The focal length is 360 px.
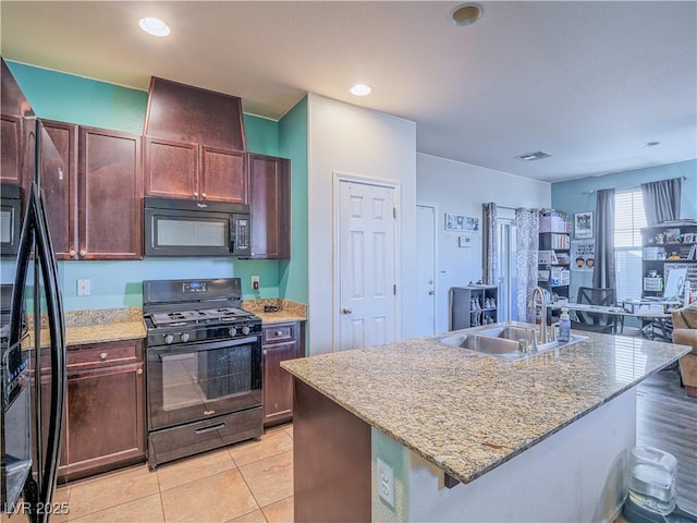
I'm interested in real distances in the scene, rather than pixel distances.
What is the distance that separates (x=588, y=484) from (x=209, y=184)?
3069 mm

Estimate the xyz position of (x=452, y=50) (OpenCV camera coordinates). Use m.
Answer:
(0.69, -1.40, 2.40)

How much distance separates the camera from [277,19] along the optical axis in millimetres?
2061

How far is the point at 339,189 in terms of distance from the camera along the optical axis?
3150mm

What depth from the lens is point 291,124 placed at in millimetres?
3336

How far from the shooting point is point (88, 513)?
6.53 feet

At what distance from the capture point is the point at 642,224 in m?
5.93

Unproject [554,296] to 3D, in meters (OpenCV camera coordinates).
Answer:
(3.57, 0.61, 6.26)

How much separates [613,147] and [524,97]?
2.39 meters

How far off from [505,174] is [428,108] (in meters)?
3.27

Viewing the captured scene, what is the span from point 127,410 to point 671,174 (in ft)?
24.7

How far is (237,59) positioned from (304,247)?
4.78ft

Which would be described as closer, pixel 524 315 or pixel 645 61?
pixel 645 61

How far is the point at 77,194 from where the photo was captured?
2.48 metres

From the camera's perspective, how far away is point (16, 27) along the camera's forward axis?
2.16 metres

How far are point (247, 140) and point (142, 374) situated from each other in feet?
7.30

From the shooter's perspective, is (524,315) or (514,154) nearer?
(514,154)

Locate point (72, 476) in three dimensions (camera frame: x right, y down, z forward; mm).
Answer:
(-1690, 1317, 2215)

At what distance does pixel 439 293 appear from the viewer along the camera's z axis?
5.15 meters

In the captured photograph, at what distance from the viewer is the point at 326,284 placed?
3.08 meters

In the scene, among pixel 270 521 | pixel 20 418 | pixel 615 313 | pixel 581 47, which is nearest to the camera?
pixel 20 418

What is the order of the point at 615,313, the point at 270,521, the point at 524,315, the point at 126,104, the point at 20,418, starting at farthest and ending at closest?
the point at 524,315 → the point at 615,313 → the point at 126,104 → the point at 270,521 → the point at 20,418

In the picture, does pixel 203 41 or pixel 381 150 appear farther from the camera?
pixel 381 150
